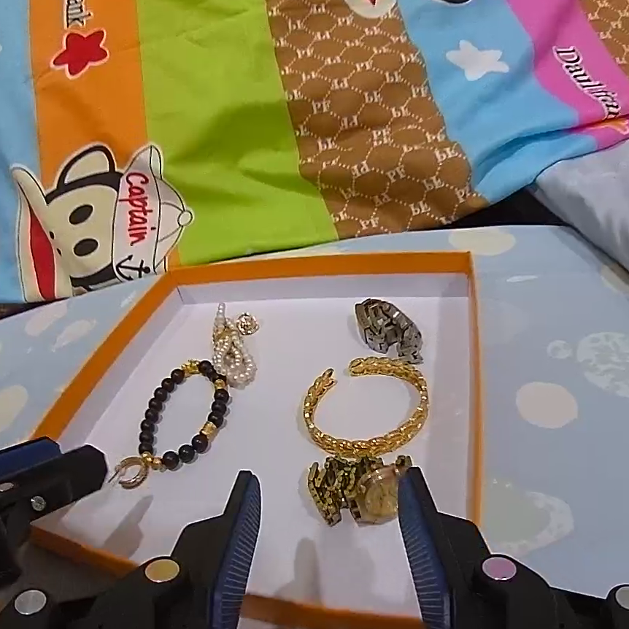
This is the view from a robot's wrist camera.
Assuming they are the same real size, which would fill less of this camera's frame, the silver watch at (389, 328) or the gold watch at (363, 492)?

the silver watch

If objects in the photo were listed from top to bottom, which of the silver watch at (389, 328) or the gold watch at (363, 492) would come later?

the gold watch

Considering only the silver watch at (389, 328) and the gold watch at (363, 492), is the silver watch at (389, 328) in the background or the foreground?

the background

